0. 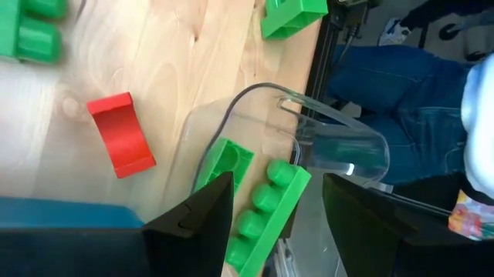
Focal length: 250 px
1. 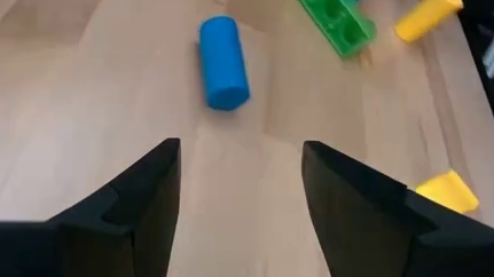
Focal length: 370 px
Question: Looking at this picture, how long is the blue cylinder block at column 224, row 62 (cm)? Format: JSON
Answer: {"estimate_cm": 6.9}

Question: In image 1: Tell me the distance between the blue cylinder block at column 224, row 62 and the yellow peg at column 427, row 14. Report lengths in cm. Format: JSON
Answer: {"estimate_cm": 26.5}

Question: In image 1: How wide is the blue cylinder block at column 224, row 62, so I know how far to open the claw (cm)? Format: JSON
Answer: {"estimate_cm": 2.9}

